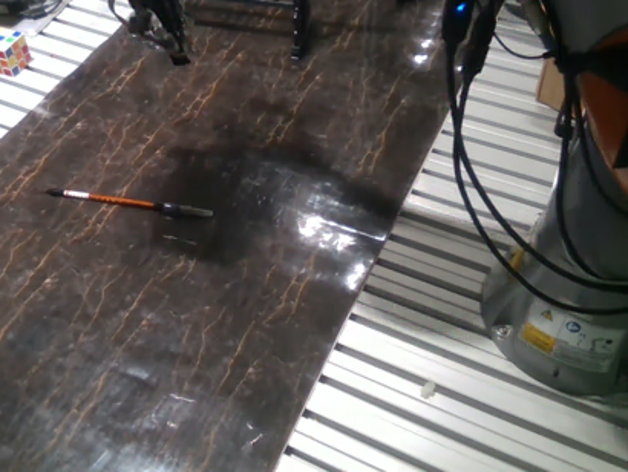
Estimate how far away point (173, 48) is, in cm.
80.8
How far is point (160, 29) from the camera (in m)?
0.76
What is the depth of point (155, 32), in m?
0.75
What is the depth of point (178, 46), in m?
0.81
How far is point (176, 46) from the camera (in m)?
0.81
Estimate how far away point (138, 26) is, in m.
0.74
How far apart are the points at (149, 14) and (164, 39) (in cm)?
3.1
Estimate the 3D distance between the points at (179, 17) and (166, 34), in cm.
5.1
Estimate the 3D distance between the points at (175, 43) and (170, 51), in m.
0.01
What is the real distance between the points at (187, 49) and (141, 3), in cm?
10.9
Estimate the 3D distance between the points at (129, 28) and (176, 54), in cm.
8.6
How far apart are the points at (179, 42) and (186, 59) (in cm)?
2.5
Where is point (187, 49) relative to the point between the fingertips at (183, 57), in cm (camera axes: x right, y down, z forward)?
0.6, -0.9, -0.2
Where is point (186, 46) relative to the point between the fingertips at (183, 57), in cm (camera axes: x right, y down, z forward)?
0.4, -1.2, -0.5
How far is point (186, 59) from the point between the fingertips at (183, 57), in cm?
1.5
